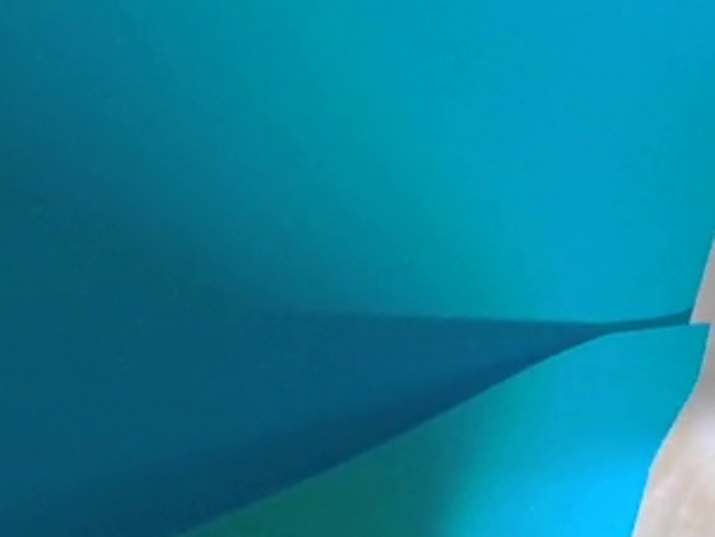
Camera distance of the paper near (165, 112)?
Roughly 59 millimetres.
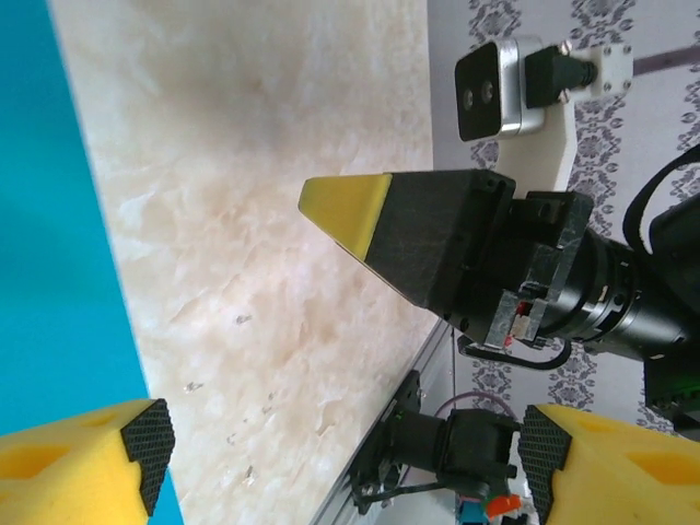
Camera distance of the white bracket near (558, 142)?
Roughly 183 millimetres.
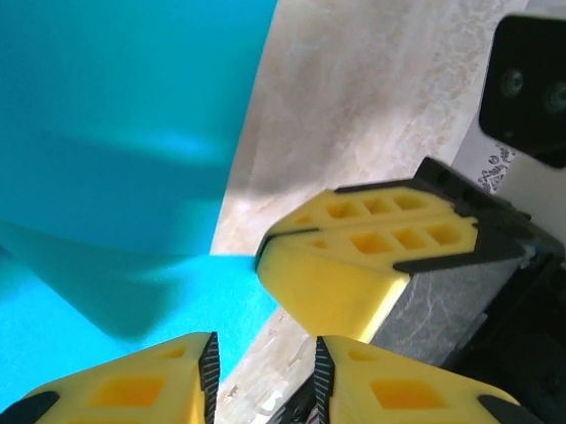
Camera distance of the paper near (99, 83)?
Roughly 85 millimetres.
